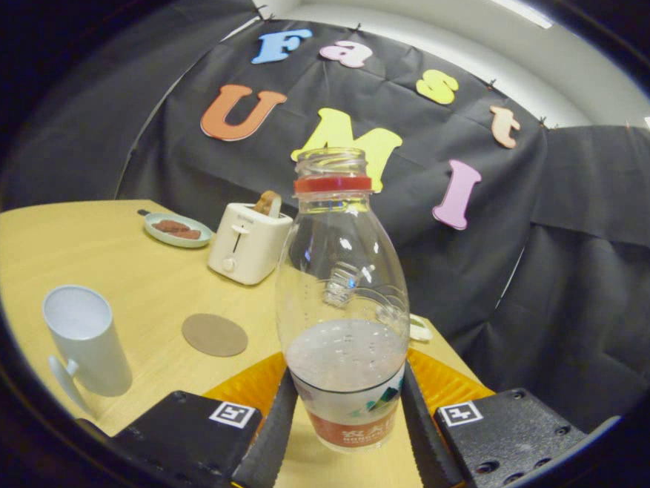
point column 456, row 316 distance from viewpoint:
0.85 m
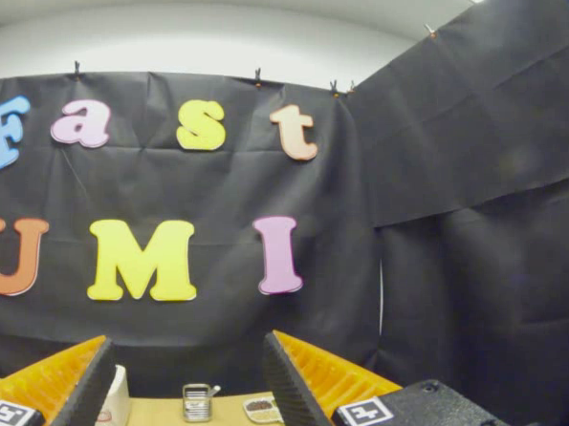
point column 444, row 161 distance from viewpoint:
1.00 m
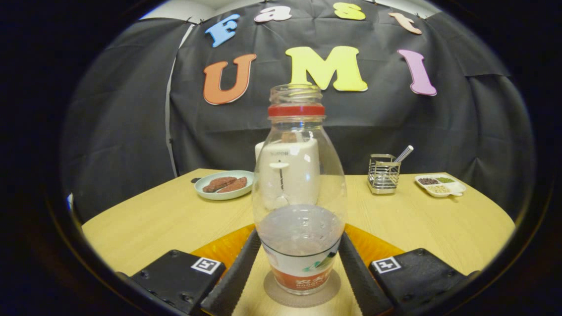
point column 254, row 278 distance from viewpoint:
0.15 m
